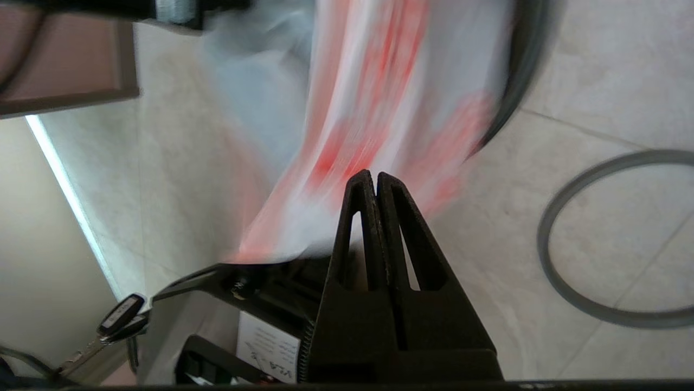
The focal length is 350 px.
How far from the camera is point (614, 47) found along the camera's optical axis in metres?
0.394

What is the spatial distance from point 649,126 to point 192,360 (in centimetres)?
69.7

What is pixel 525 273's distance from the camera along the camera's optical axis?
0.540 metres

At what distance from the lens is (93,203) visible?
0.890m

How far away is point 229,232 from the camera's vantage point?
2.442ft

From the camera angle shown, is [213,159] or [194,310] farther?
[213,159]

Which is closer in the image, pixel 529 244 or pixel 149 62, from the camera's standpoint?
pixel 529 244

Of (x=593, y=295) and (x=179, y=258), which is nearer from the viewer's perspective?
(x=593, y=295)

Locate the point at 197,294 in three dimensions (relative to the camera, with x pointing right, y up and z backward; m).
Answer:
(-0.195, -0.124, -0.457)

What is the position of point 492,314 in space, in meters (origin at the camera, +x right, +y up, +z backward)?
(0.246, -0.193, -0.589)

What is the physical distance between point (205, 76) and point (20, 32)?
249 millimetres

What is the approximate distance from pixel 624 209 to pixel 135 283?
1084 mm

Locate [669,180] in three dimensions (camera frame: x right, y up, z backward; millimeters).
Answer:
(396, 24, -424)

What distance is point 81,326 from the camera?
0.975 m

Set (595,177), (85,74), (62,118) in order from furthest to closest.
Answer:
1. (62,118)
2. (85,74)
3. (595,177)

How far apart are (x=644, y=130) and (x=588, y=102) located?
2.81 inches

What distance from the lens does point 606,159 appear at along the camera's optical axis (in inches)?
17.32

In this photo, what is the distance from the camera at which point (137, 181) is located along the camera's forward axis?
2.604 feet

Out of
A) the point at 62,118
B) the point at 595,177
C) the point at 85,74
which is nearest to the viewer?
the point at 595,177

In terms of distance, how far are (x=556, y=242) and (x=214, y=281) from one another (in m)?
0.483

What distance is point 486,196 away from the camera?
0.516 meters

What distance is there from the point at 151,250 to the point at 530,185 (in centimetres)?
84.7

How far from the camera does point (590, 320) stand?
52.8 cm
